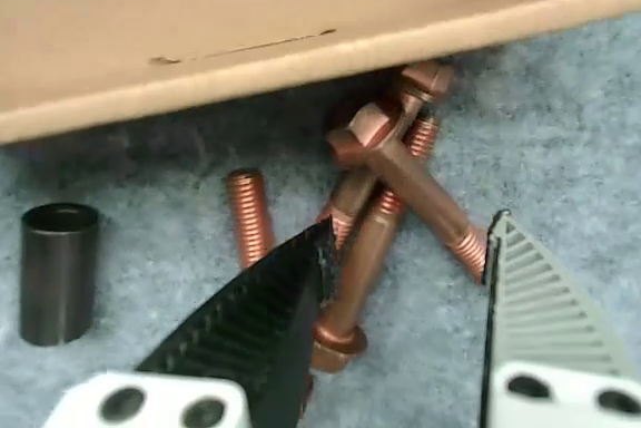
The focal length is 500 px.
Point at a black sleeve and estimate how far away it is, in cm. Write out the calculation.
Pixel: (58, 272)
Edges: (56, 344), (61, 202)
Apparent size = √((61 - 56)² + (344 - 202)²) = 142 px
Actual size ≈ 3.7 cm
Distance = focal length · actual size / apparent size = 500 · 3.7 / 142 = 13.0 cm
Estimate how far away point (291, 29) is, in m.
0.124
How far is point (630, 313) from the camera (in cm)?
15.1
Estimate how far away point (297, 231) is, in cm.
14.1
